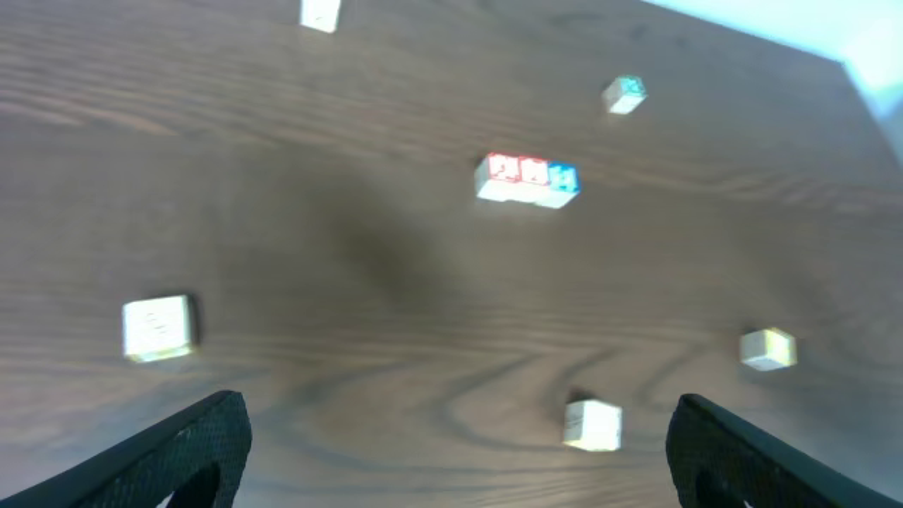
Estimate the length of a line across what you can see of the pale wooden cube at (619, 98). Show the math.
Actual size: about 4.9 cm
Endpoints: (608, 110), (639, 79)
Size in the image = sqrt((639 - 608)^2 + (110 - 79)^2) = 44 px
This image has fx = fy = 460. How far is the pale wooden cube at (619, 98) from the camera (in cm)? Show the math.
Distance = focal length * actual size / size in the image = 460 * 4.9 / 44 = 51.2 cm
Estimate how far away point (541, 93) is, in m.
0.515
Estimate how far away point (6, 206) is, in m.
0.289
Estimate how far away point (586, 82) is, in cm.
55.4
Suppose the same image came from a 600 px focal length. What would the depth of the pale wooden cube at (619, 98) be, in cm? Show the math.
Distance = focal length * actual size / size in the image = 600 * 4.9 / 44 = 66.8 cm
